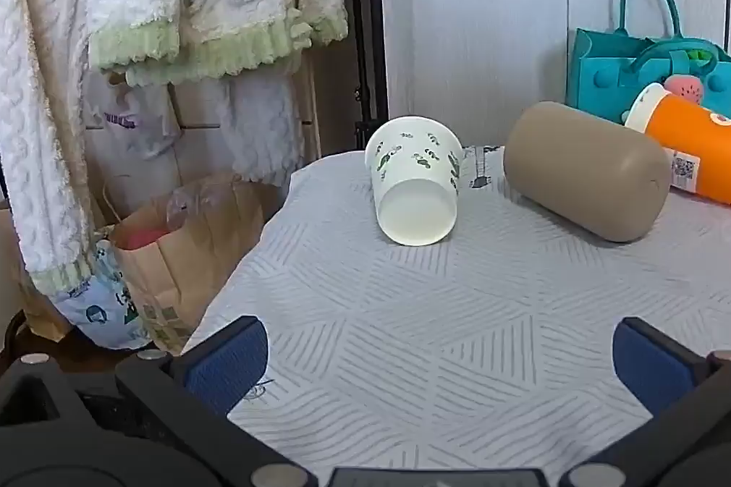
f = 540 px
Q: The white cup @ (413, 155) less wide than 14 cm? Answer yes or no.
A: Yes.
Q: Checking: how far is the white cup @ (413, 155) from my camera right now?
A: Roughly 36.1 cm from the viewpoint.
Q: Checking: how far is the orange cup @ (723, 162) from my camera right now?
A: That's 37.7 cm.
